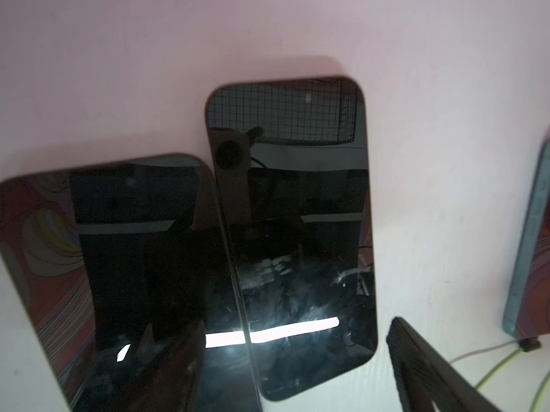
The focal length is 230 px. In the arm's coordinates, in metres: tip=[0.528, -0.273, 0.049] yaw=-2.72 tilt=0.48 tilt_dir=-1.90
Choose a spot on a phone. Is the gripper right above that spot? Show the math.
Phone: at (547, 256)
Where the gripper would land: (281, 305)
Gap right in the image ≈ 0.209 m
Gap up in the image ≈ 0.001 m
Image right, in the arm's axes = (cos(yaw), sin(yaw)) = (cos(-2.72), sin(-2.72)) = (-0.912, -0.409)
Image up, in the arm's axes = (-sin(yaw), cos(yaw)) = (0.409, -0.912)
Move = gap right × image right + gap up × image up = 0.209 × (-0.912, -0.409) + 0.001 × (0.409, -0.912) = (-0.190, -0.086) m
Goal = tip + move = (0.528, -0.273) + (-0.190, -0.086) = (0.338, -0.359) m
Length of the move = √((-0.190)² + (-0.086)²) = 0.209 m
Lined up (within 0.02 m)? 0.209 ≥ 0.02, so no
